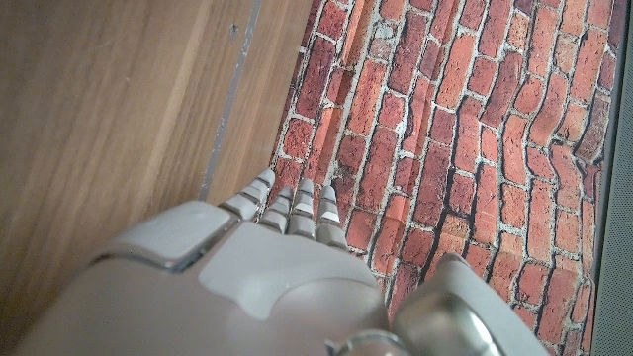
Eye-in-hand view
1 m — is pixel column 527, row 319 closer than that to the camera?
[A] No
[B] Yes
B
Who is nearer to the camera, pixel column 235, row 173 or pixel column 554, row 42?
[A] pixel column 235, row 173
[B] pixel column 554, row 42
A
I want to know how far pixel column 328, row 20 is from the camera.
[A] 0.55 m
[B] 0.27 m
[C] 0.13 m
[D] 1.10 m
A
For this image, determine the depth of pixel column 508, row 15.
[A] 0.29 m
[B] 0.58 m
B
